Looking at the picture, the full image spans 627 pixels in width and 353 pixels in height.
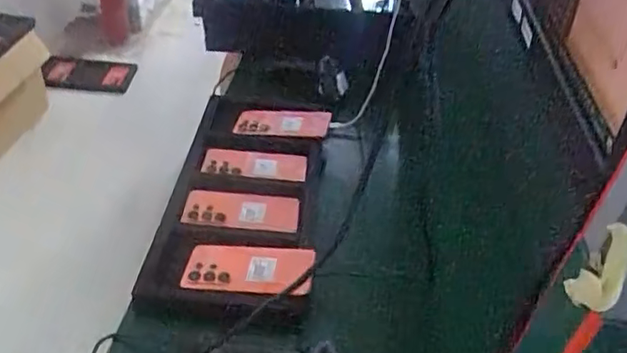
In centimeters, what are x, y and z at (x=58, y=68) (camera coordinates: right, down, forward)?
(-107.8, -45.4, 237.4)

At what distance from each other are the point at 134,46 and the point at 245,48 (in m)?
1.44

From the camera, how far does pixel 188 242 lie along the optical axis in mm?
779

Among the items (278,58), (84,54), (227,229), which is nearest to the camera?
(227,229)

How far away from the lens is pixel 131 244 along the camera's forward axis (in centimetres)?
185.8

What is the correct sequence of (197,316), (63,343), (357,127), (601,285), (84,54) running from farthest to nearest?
(84,54)
(63,343)
(357,127)
(197,316)
(601,285)

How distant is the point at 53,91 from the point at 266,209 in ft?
6.19

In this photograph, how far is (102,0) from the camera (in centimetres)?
247.5

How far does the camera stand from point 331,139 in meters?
1.00

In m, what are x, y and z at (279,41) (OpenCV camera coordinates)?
(-0.071, -0.282, 1.170)

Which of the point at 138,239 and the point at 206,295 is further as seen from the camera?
the point at 138,239

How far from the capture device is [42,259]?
5.879 ft

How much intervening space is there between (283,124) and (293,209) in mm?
185

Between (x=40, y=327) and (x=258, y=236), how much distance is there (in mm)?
1260

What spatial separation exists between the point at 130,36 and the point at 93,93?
1.135 feet

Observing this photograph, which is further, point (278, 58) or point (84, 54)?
point (84, 54)

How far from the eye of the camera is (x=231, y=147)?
963 mm

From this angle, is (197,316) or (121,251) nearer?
(197,316)

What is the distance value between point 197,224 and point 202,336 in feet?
0.61

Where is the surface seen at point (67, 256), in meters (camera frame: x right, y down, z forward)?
(-0.799, 0.261, 1.826)

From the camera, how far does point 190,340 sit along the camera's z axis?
66.1 centimetres

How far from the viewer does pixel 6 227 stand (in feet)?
5.88

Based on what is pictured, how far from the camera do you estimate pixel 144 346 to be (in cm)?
65.8
